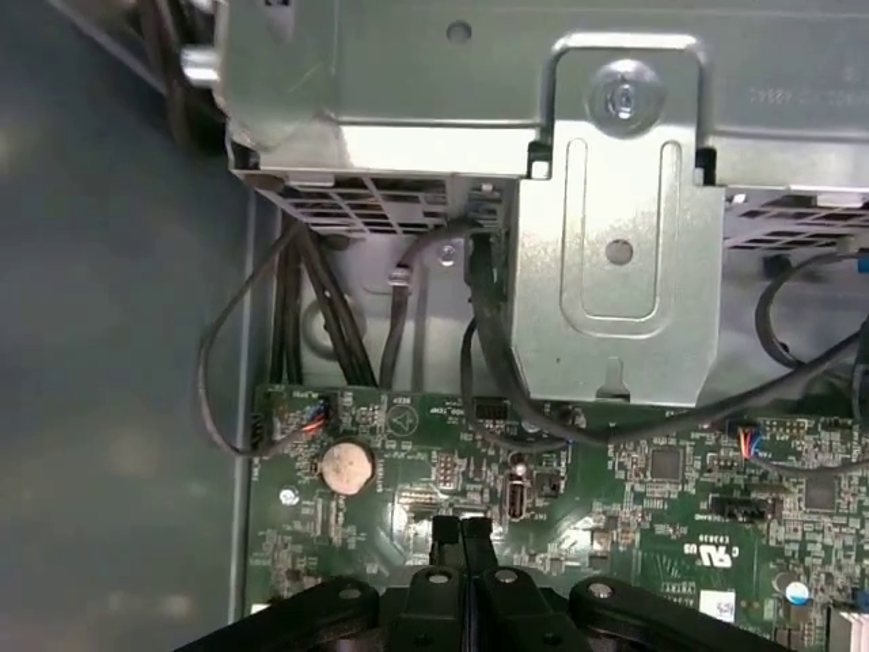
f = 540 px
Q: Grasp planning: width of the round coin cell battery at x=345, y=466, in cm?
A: 2.0 cm
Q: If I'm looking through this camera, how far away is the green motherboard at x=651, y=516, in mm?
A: 206 mm
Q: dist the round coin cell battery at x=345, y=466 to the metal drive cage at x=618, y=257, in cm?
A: 13.1 cm
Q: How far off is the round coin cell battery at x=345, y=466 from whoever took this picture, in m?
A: 0.207 m
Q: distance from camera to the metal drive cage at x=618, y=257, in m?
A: 0.127 m
